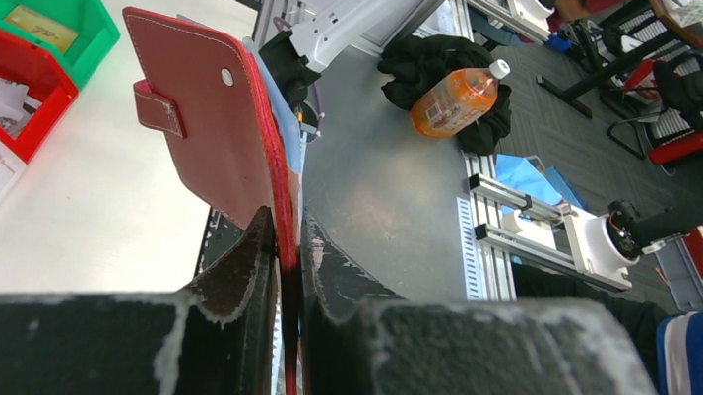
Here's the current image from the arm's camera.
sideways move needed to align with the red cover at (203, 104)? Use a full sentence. Seen from the wrist camera, the red cover at (203, 104) is offset from the fingertips by 3.4 centimetres left.
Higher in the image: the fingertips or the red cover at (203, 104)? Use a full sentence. The red cover at (203, 104) is higher in the image.
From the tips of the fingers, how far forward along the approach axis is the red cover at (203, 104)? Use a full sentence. Only counting the approach direction, the red cover at (203, 104) is forward of the fingertip plane by 4.7 centimetres.
